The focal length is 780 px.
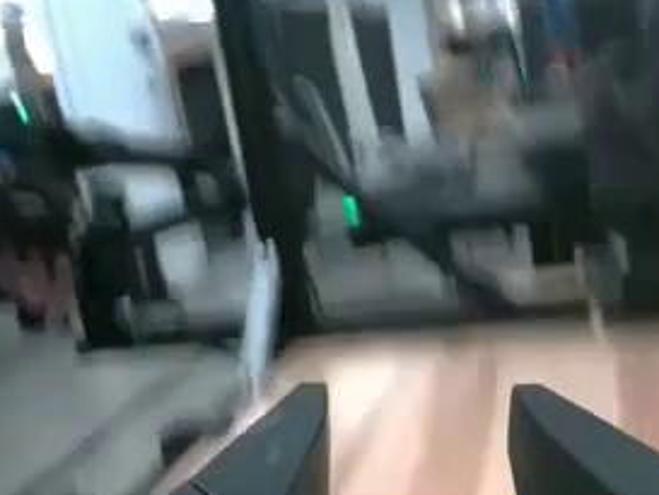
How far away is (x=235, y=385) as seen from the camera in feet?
2.437

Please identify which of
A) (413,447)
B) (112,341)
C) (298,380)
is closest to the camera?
(413,447)

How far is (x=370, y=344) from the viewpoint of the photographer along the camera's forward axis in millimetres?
786

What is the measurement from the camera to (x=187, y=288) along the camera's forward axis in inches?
36.70

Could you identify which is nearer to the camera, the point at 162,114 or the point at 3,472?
the point at 3,472

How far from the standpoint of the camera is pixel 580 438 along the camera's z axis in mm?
86

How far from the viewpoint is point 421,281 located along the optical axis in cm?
89.2

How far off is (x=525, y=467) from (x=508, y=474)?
16.67 inches

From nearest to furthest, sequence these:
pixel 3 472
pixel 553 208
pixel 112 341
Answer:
pixel 112 341
pixel 553 208
pixel 3 472

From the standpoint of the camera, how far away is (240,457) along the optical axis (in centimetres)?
8.1

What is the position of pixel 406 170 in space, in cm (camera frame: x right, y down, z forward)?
(12.4, -12.3, 126.0)

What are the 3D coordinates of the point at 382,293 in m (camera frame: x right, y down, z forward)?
(0.060, 0.052, 0.884)

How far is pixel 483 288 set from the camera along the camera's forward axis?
767 mm

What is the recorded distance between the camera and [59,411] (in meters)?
3.194

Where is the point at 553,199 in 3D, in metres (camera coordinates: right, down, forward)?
(0.324, -0.069, 1.126)

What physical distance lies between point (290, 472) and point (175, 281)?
2.860 feet

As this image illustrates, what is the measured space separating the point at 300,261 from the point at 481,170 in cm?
51.1

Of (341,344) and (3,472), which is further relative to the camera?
(3,472)

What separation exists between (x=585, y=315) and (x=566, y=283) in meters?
0.068

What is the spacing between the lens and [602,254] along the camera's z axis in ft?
2.496

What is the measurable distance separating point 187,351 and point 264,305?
14.2 cm

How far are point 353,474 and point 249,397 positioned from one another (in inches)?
7.69

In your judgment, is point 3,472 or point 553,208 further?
point 3,472
